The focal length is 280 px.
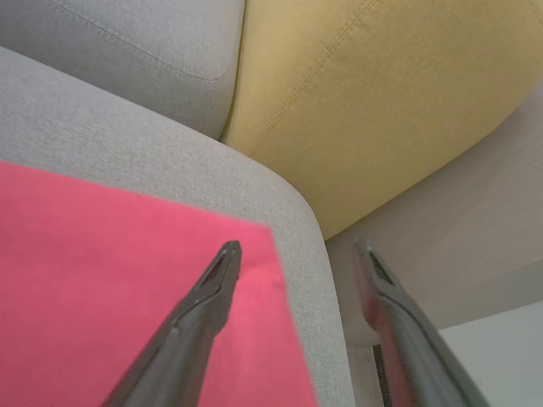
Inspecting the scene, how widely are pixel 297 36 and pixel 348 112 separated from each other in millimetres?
119

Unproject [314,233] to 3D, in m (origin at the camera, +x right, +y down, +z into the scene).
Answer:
(0.053, 0.037, 0.343)

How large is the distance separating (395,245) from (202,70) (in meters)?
0.419

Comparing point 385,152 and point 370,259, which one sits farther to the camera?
point 385,152

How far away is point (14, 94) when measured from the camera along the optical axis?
0.212m

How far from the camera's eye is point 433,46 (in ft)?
0.964

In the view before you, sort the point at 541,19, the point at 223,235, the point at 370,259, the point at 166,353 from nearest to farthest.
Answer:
the point at 166,353 < the point at 370,259 < the point at 223,235 < the point at 541,19

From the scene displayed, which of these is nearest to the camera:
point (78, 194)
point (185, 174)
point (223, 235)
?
point (78, 194)

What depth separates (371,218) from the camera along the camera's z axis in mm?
538

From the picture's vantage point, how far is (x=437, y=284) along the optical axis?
1.355 ft

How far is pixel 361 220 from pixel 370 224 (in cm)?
2.3

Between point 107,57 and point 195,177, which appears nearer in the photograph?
point 195,177

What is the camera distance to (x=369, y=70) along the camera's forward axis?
12.50 inches

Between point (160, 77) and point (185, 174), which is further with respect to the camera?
point (160, 77)

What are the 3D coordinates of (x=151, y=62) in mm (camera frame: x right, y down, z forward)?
(-153, -181, 383)

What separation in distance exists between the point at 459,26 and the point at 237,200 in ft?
0.952

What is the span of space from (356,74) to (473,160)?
243 mm

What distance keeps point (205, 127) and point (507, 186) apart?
45.1 centimetres

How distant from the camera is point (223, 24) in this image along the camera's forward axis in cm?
53.8

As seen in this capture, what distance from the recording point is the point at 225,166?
303mm

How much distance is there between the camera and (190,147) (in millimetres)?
290

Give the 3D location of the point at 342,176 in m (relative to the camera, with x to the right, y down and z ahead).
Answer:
(0.110, -0.043, 0.431)

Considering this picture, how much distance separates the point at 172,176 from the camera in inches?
9.80
